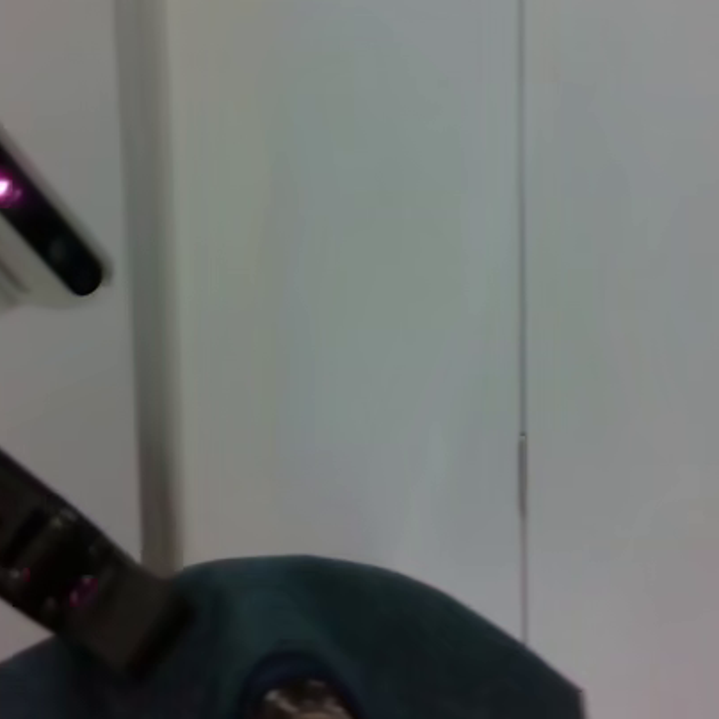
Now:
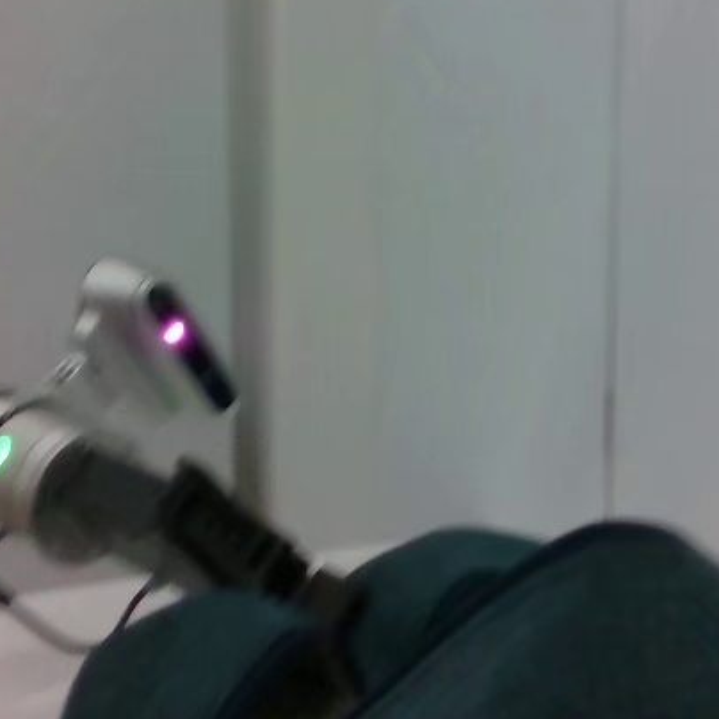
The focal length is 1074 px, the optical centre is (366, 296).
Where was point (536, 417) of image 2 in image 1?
[444, 495]
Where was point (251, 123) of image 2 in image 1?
[150, 132]
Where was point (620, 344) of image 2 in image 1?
[535, 417]
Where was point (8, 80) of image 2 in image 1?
out of view
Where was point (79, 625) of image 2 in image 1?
out of view
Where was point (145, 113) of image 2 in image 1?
[27, 123]
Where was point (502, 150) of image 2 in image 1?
[398, 174]
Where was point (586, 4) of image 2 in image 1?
out of view
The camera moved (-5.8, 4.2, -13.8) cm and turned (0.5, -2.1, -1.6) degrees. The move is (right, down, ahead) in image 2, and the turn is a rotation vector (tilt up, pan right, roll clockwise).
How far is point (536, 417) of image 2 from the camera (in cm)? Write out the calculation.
In image 1: (444, 495)
Lens distortion: small
With the camera's turn undone = (444, 495) rotated by (-0.5, 2.1, 1.6) degrees = (478, 508)
Shift in y = 508 - 417 = 91 px
Pixels from centre = 508 - 296 = 212 px
Depth = (focal length * move down - pixels from centre * move ahead) / shift = (1074 * 4.2 - 212 * (-13.8)) / 91 = (4510.8 - (-2925.6)) / 91 = 7436.4 / 91 = 81.7 cm
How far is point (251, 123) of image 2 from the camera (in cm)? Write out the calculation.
In image 1: (150, 132)
Lens distortion: small
With the camera's turn undone = (150, 132) rotated by (-0.5, 2.1, 1.6) degrees = (195, 137)
Shift in x = 195 - 251 = -56 px
Pixels from centre = 195 - 366 = -171 px
Depth = (focal length * move right - pixels from centre * move ahead) / shift = (1074 * (-5.8) - (-171) * (-13.8)) / (-56) = (-6229.2 - 2359.8) / (-56) = -8589 / (-56) = 153.4 cm
